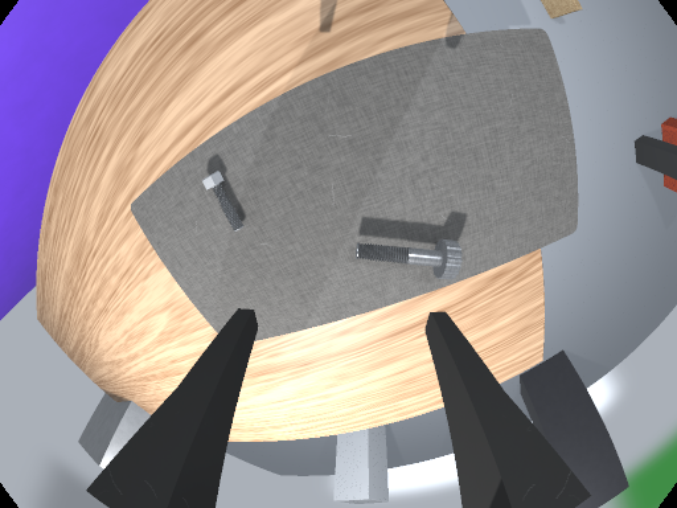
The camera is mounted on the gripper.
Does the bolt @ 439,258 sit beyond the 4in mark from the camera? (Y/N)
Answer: Y
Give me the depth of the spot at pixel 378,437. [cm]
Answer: approx. 170.5cm
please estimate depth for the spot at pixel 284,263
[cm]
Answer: approx. 26.4cm
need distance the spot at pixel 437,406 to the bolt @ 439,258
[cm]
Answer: approx. 36.5cm
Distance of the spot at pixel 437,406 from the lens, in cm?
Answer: approx. 41.1cm
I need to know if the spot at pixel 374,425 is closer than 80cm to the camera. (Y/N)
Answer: Y
